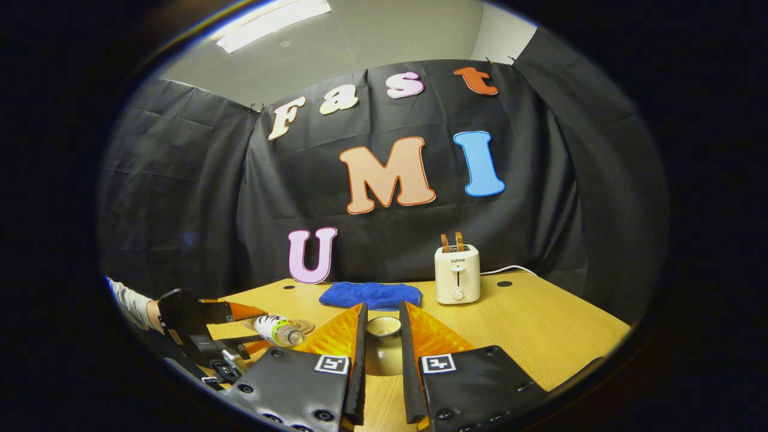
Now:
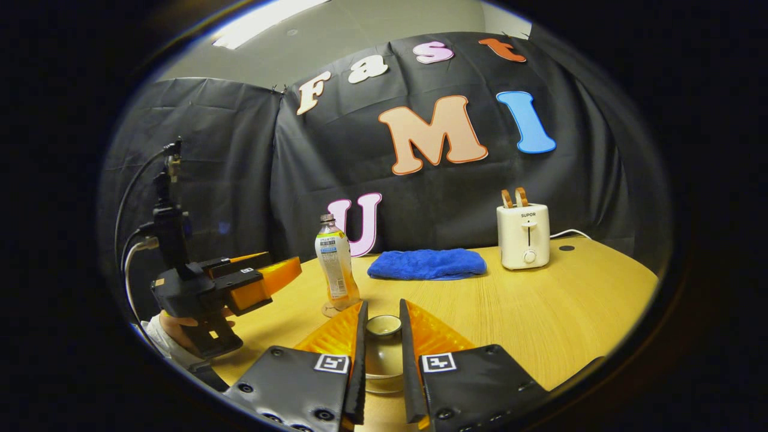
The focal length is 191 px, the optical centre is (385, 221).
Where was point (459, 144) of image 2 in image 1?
[409, 187]
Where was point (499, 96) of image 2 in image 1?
[456, 137]
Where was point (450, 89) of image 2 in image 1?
[411, 128]
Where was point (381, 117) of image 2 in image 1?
[342, 156]
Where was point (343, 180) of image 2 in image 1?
[304, 212]
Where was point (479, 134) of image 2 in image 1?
[430, 178]
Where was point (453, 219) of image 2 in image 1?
[399, 255]
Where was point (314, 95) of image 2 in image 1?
[287, 121]
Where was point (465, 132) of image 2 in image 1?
[416, 175]
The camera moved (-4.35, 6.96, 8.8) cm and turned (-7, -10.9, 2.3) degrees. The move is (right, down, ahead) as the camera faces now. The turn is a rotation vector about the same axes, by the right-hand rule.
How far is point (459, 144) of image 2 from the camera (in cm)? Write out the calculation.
Match in image 1: (409, 187)
Lens distortion: too large to triangulate
Estimated depth ~ 63.0 cm
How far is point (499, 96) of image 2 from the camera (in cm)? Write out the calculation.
Match in image 1: (456, 137)
Lens distortion: too large to triangulate
Estimated depth ~ 51.3 cm
